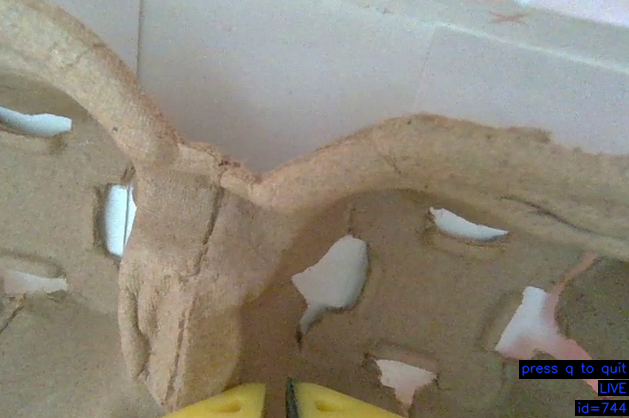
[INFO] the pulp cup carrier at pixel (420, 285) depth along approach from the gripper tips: 2.9 cm
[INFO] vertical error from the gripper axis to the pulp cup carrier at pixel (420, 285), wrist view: 1.3 cm up
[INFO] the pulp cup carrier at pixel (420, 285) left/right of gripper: Right
